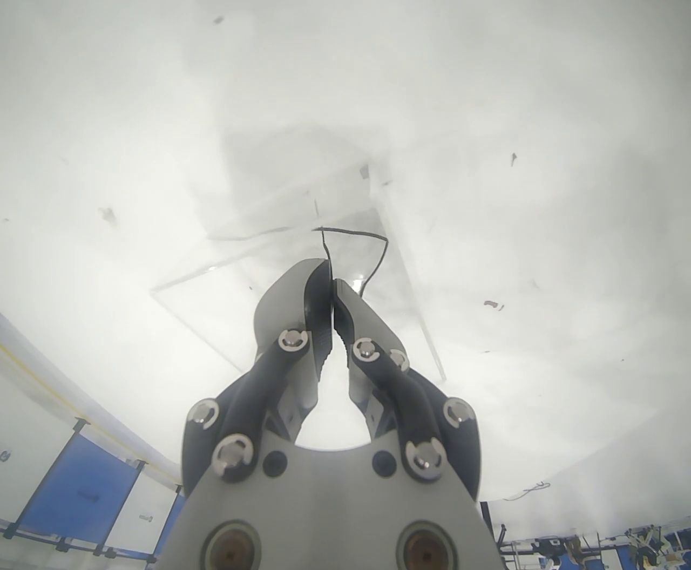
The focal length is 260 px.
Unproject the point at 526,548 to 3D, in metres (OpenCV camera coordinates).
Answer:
(2.361, 3.266, 2.824)

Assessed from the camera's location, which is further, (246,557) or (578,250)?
(578,250)

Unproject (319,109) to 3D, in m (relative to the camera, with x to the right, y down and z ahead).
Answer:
(-0.006, -0.065, 0.094)

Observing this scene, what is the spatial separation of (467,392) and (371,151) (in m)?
0.194

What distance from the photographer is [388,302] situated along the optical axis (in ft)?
0.494

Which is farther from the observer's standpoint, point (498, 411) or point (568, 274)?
point (498, 411)

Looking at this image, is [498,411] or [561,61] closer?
[561,61]

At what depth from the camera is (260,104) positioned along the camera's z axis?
9.5cm

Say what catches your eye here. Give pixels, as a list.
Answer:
- zip tie [352,232]
- clear block [259,255]

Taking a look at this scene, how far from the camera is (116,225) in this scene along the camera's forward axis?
0.135m

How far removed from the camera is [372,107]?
92mm

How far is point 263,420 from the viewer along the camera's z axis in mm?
69

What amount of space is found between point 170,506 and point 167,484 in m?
0.313

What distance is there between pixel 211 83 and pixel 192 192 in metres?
0.047

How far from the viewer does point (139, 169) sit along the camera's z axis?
11.4 cm

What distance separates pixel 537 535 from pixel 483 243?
478.9 cm

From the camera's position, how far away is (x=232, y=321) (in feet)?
0.582

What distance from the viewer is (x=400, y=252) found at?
0.129m
